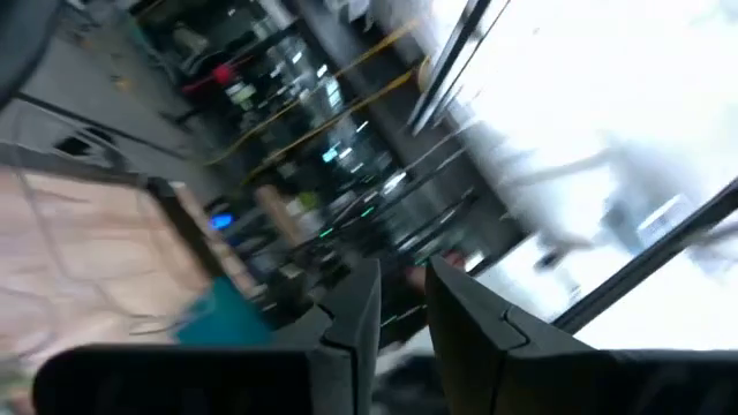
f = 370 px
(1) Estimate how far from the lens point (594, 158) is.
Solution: roughly 246.9 cm
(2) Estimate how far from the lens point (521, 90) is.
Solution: roughly 270.1 cm
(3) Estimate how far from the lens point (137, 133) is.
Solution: roughly 294.4 cm
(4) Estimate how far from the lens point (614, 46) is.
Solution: roughly 198.9 cm
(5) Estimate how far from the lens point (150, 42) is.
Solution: roughly 325.0 cm
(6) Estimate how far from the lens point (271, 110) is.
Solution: roughly 328.6 cm
